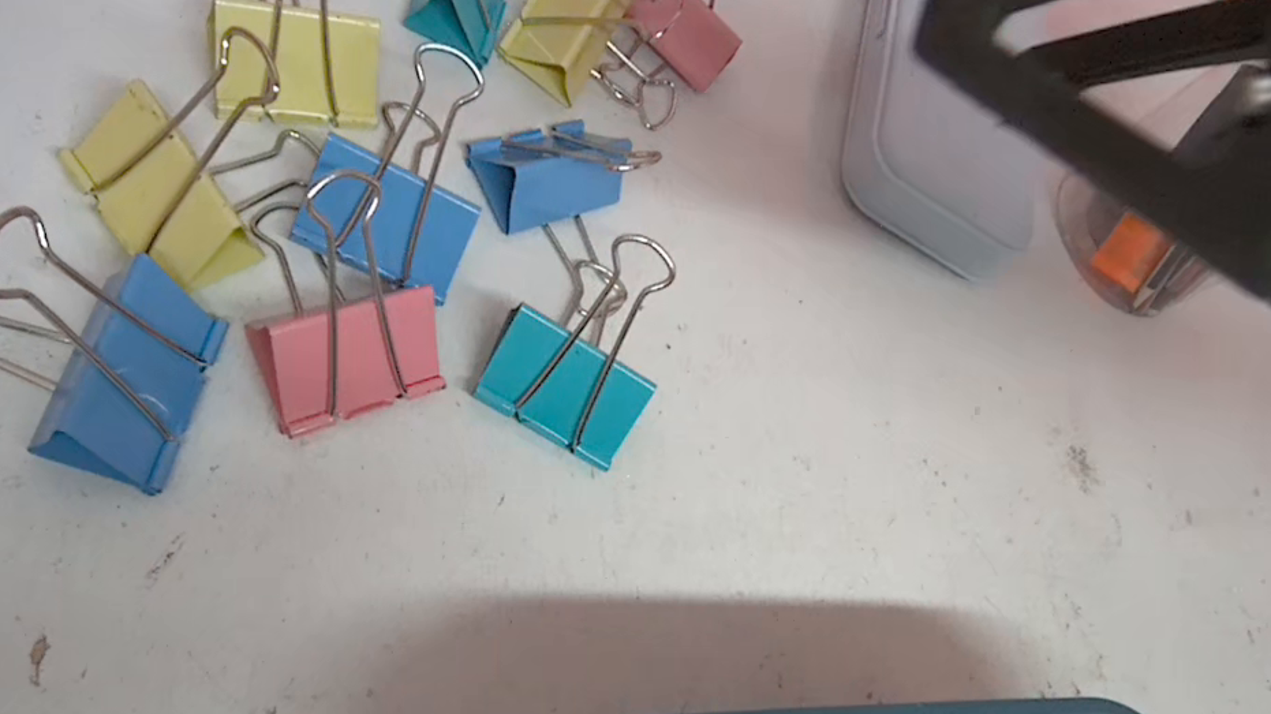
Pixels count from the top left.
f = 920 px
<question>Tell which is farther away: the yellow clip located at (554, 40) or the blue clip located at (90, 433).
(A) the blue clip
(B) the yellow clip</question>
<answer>B</answer>
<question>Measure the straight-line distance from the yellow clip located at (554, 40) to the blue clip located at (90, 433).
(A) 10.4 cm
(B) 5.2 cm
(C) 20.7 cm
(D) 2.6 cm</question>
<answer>C</answer>
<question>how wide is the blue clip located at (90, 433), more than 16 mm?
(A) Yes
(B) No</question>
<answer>A</answer>
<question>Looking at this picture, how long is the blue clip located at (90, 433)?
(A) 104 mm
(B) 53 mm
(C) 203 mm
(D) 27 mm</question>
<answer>B</answer>
